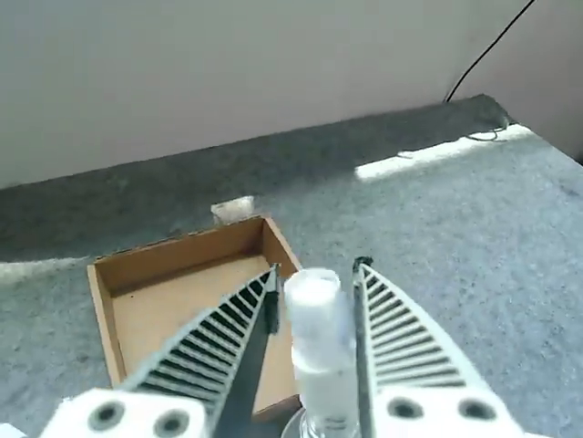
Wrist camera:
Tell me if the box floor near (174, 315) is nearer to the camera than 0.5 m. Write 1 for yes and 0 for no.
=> 1
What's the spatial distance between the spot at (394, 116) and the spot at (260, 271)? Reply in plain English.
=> The spot at (260, 271) lies at a distance from the spot at (394, 116) of about 0.350 m.
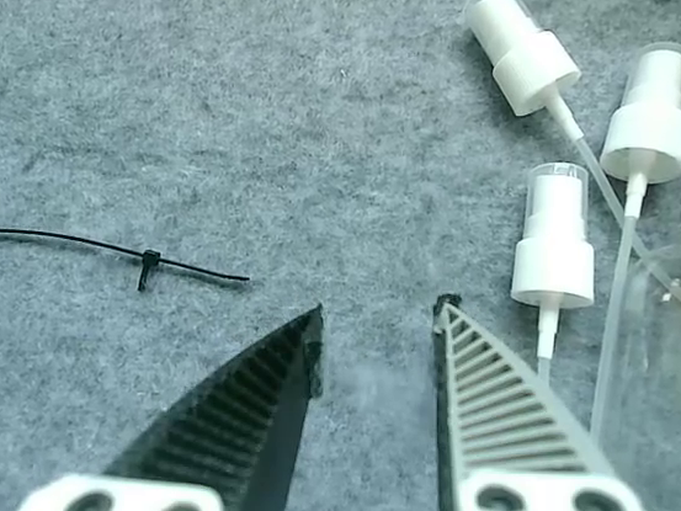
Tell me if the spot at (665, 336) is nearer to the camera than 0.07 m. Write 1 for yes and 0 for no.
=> 0
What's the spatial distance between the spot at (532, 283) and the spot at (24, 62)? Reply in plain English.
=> The spot at (24, 62) lies at a distance from the spot at (532, 283) of about 0.201 m.
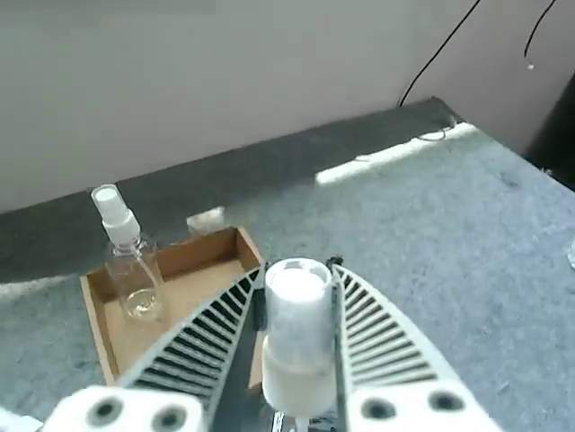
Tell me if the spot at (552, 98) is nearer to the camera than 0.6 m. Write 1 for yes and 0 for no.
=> 0
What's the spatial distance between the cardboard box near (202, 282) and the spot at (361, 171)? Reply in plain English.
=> The spot at (361, 171) lies at a distance from the cardboard box near (202, 282) of about 0.274 m.
